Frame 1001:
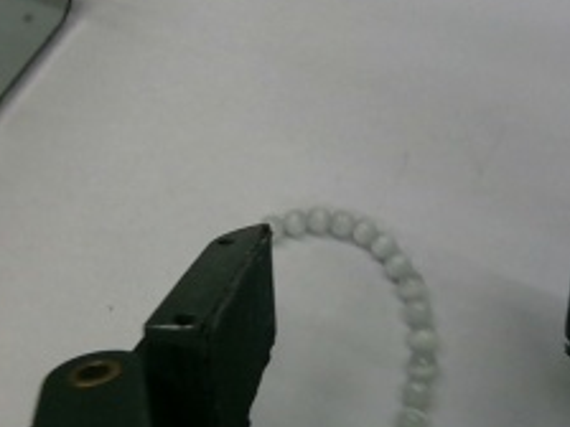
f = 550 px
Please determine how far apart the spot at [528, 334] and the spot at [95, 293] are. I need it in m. 0.098 meters
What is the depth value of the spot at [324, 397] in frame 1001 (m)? 0.113 meters
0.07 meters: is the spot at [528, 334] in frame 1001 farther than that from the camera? yes
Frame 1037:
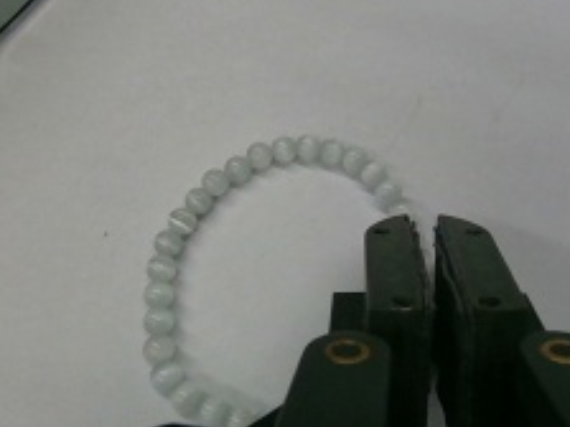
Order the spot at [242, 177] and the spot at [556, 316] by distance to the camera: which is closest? the spot at [556, 316]
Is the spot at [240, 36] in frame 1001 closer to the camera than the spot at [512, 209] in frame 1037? no
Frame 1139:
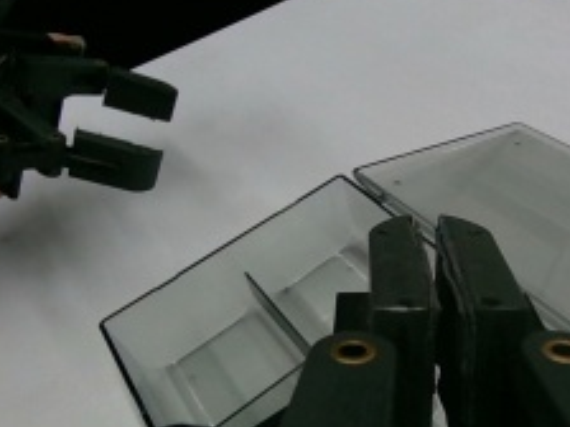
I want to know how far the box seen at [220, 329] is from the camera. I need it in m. 0.267 meters
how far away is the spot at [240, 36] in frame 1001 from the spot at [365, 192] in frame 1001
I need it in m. 0.062 meters
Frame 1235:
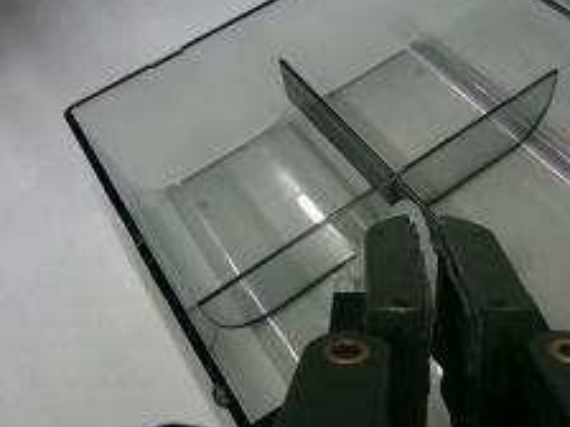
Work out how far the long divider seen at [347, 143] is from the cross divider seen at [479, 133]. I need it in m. 0.038 meters
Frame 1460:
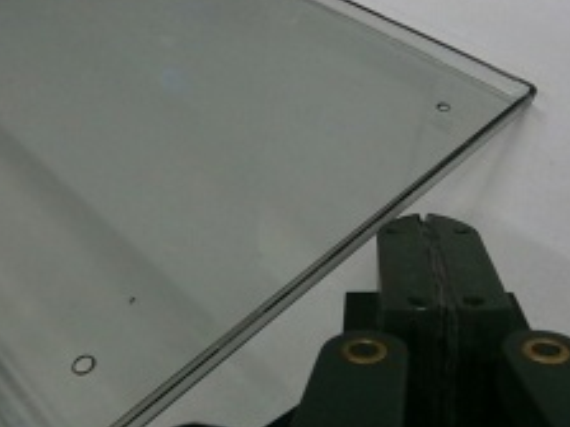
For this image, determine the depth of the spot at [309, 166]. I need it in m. 0.133 meters
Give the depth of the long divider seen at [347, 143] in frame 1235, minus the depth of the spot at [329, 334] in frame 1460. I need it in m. 0.052 meters
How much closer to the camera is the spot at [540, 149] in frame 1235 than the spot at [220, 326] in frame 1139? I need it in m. 0.103 meters
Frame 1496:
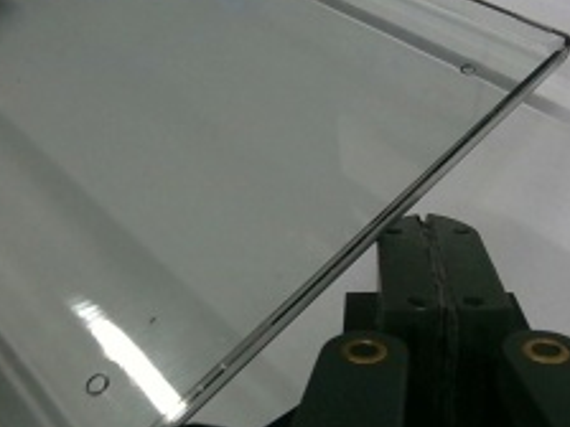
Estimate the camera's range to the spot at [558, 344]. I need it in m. 0.065 meters
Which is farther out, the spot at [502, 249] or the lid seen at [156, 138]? the lid seen at [156, 138]
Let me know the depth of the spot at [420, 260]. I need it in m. 0.087 meters
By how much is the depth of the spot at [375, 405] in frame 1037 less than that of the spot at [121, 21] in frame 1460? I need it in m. 0.122 meters
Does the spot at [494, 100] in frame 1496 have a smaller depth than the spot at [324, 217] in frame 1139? yes
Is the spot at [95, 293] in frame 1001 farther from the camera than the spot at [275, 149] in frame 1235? no
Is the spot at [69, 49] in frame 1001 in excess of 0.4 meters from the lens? no
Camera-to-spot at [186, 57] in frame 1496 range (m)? 0.167 meters
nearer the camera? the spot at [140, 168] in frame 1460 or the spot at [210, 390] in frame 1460 the spot at [210, 390] in frame 1460
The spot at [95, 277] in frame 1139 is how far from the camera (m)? 0.324 meters
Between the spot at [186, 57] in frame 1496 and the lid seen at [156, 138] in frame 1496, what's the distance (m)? 0.029 meters
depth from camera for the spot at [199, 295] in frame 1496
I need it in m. 0.125 meters
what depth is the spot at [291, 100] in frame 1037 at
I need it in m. 0.137 meters
